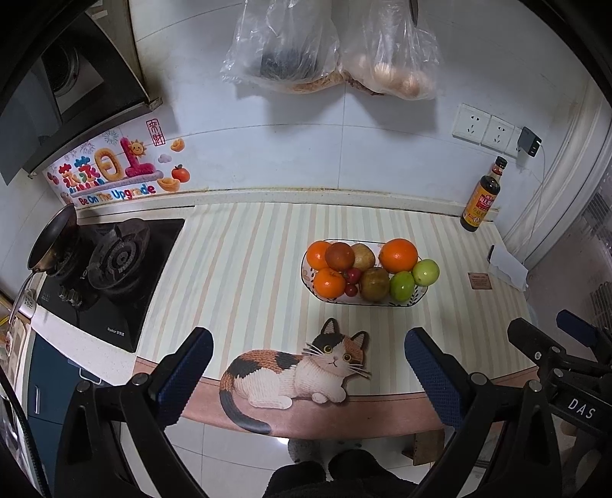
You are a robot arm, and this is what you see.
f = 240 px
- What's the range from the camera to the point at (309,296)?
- From the viewpoint of this photo, the point at (309,296) is 47.5 centimeters away.
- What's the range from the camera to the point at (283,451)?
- From the viewpoint of this photo, the point at (283,451) is 83.2 centimeters away.
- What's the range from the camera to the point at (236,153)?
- From the viewpoint of this photo, the point at (236,153) is 51.7 centimeters away.
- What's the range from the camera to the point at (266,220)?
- From the viewpoint of this photo, the point at (266,220) is 59.9 centimeters away.
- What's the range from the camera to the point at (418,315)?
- From the viewpoint of this photo, the point at (418,315) is 44.0 centimeters away.
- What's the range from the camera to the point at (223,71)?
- From the viewpoint of this photo, the point at (223,71) is 24.3 centimeters away.
